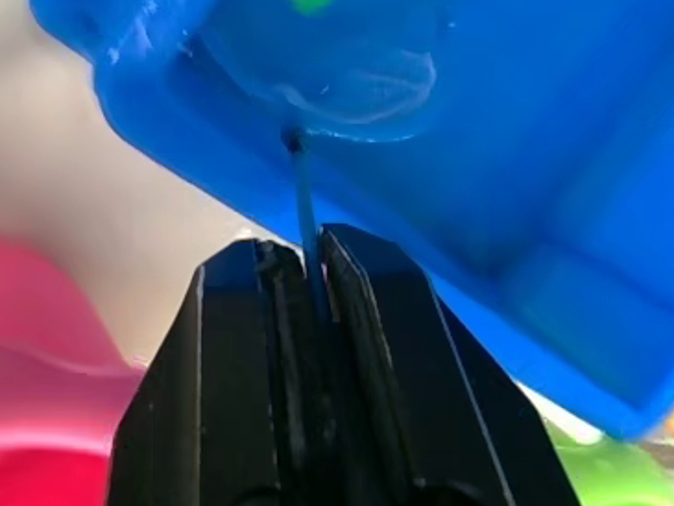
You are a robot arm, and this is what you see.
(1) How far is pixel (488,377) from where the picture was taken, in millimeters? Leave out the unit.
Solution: 66
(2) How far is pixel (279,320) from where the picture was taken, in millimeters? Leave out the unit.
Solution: 72
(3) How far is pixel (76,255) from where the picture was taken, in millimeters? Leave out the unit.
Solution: 192
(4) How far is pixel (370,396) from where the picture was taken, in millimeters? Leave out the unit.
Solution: 65
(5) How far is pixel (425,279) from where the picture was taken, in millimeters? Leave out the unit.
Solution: 75
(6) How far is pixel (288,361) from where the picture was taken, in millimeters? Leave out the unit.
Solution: 69
